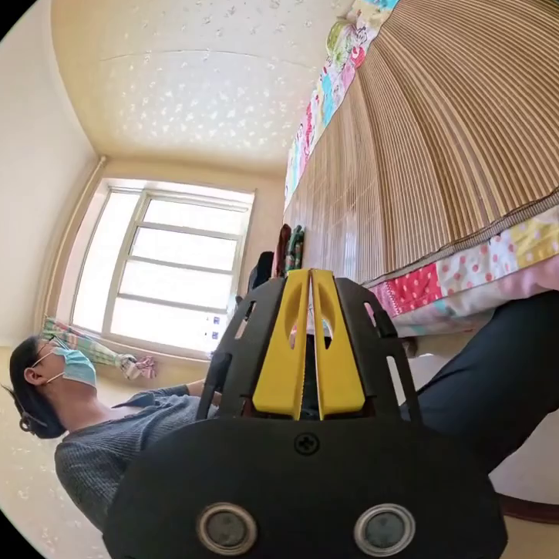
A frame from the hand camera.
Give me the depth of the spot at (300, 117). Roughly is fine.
I'd say 54 in.

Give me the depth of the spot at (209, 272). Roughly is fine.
I'd say 79 in.

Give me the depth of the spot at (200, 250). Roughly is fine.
I'd say 81 in.

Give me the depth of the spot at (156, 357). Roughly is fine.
I'd say 65 in.

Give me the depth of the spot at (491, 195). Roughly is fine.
I'd say 6 in.

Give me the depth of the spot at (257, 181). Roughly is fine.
I'd say 81 in.

